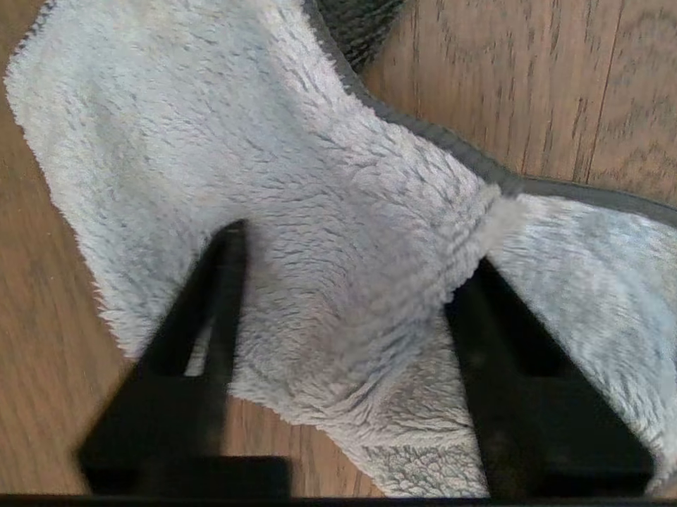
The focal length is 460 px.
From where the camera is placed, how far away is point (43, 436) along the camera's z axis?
0.184m

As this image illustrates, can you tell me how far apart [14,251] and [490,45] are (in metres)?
0.171

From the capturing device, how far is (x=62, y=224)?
0.155 metres

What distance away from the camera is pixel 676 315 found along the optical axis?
13.7 cm

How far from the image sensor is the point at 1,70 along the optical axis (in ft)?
0.462

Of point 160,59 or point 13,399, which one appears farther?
point 13,399

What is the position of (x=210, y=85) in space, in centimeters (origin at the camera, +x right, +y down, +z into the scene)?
(-3.6, -4.6, 12.6)

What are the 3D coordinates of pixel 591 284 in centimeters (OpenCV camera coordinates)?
(7.1, 0.9, 13.7)

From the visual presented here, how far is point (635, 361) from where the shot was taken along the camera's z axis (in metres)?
0.135

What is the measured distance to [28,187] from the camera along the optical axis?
153 millimetres

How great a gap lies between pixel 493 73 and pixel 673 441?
11.0 cm

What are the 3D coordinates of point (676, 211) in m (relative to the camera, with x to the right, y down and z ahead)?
(0.087, -0.011, 0.127)

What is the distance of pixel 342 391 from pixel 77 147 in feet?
0.353

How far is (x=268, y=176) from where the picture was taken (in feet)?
0.419

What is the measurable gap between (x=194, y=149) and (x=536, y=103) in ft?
0.303

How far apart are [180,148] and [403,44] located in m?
0.068

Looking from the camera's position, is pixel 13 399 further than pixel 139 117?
Yes

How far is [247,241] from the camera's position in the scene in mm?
131

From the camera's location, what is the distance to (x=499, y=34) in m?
0.118

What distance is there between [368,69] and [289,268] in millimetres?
58
